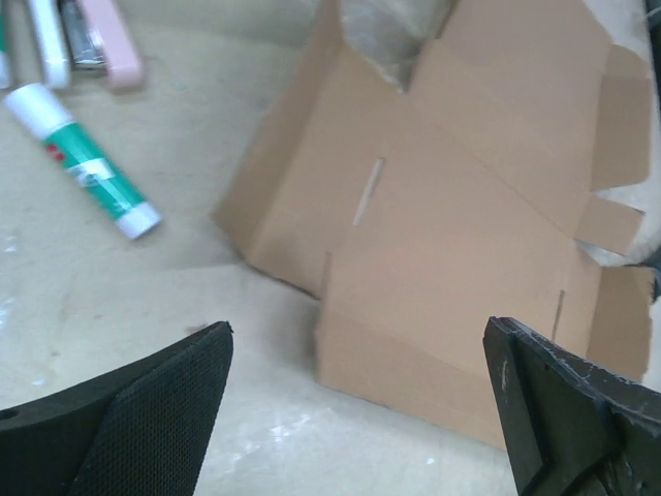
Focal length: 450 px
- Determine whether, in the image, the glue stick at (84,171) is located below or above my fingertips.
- Above.
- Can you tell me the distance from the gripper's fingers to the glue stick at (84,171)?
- About 16.7 cm.
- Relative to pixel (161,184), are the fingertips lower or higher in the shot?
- Lower.
